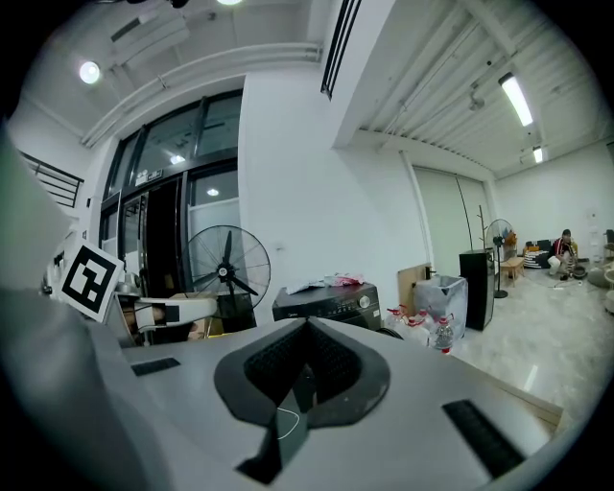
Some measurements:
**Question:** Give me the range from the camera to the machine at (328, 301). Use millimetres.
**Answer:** 700

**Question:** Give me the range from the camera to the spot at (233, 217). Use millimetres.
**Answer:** 1697

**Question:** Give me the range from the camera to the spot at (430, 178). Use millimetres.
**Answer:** 1918

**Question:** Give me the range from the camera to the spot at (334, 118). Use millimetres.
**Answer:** 1294

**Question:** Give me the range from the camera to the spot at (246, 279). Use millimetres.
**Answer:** 1177

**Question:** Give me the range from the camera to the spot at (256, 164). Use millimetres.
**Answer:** 1446

